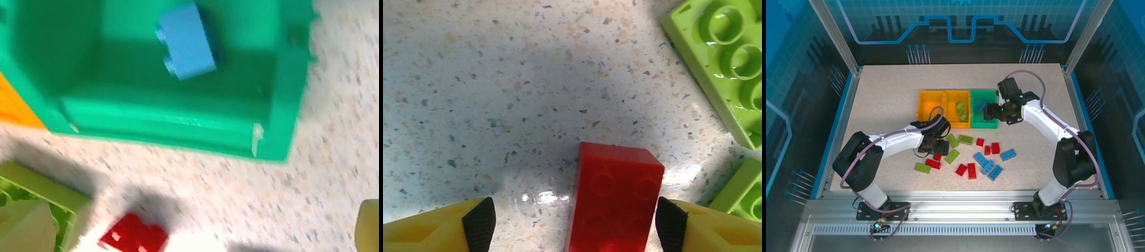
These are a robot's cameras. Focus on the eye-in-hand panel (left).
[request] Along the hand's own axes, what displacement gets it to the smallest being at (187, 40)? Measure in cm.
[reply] 0.7 to the left, 0.8 up and 10.0 forward
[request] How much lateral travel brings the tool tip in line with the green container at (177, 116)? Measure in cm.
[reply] 1.1 to the left
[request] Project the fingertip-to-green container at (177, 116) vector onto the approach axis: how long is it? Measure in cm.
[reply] 7.8
